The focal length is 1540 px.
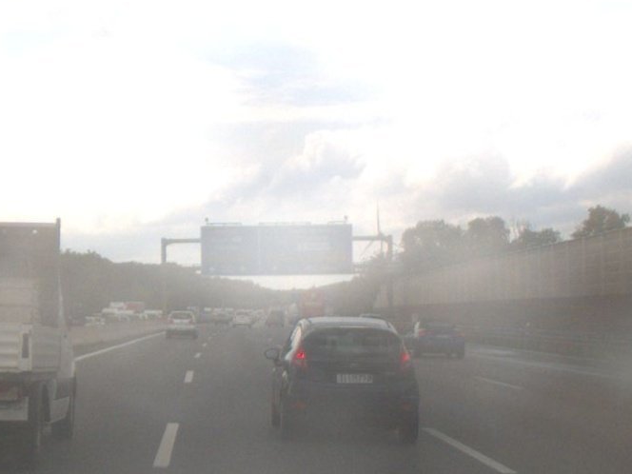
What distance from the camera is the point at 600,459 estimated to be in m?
17.2

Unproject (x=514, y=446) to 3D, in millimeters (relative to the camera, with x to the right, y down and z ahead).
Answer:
(2380, 2412, 18597)

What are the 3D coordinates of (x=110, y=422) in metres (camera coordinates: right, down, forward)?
(-2.87, 2.46, 21.23)

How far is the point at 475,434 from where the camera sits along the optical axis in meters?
20.3

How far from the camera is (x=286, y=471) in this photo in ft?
49.0

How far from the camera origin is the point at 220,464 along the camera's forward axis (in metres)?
15.7

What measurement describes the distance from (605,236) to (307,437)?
65.3 metres

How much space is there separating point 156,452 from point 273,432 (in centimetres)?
316

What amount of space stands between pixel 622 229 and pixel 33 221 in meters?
64.6

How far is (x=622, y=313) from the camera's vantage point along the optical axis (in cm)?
7637

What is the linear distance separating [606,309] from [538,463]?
63905 mm

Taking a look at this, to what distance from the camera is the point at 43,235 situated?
14.4 m

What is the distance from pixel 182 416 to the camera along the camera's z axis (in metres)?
22.6

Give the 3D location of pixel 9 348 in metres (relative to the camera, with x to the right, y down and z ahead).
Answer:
(-2.35, 0.82, 11.62)

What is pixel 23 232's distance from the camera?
567 inches

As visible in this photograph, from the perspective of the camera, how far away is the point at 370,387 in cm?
1680
